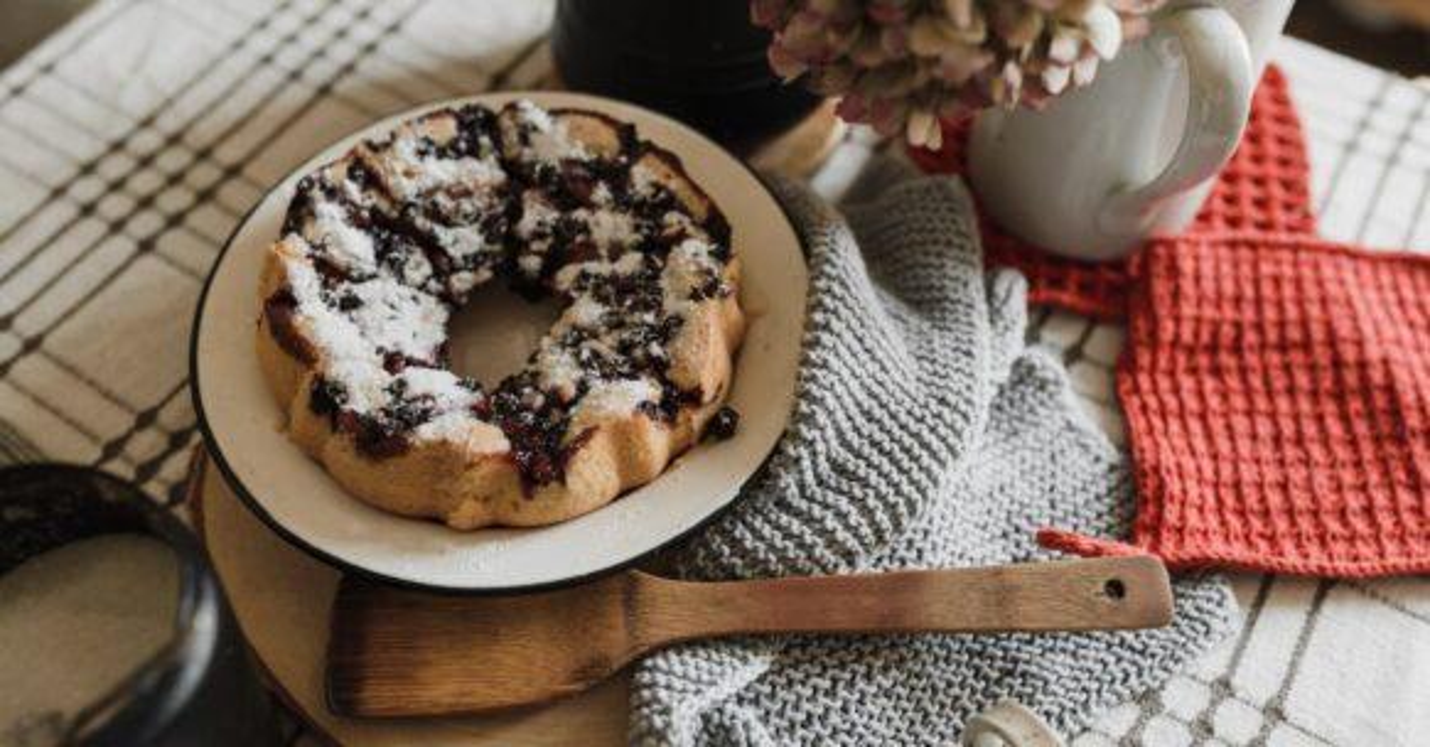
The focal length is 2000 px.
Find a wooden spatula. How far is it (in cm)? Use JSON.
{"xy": [674, 610], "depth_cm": 74.6}
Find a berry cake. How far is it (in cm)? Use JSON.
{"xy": [539, 244], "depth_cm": 80.7}
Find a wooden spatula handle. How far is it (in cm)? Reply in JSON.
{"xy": [922, 603], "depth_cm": 74.8}
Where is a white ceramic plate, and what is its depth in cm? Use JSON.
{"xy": [502, 551], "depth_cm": 73.4}
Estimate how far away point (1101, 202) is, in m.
0.85
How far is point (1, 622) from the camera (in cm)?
66.9
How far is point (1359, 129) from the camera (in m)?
0.96
